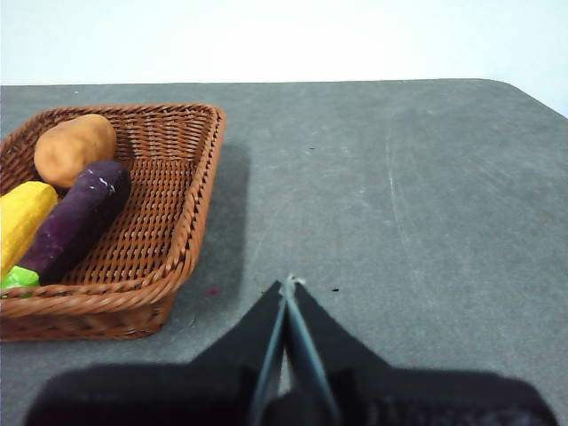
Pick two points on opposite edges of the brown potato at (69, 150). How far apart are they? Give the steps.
Actual size ~ 7.9 cm
Endpoints: (38, 172), (110, 123)
Size in pixels = sqrt((110 - 38)**2 + (172 - 123)**2) = 87 px
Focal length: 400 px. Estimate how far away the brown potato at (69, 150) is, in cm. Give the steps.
Distance from the camera = focal length * actual size / size in pixels = 400 * 7.9 / 87 = 36.3 cm
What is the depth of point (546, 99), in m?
0.734
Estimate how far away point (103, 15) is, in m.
0.624
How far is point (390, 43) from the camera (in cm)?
66.9
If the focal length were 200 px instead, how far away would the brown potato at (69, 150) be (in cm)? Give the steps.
Distance from the camera = focal length * actual size / size in pixels = 200 * 7.9 / 87 = 18.2 cm
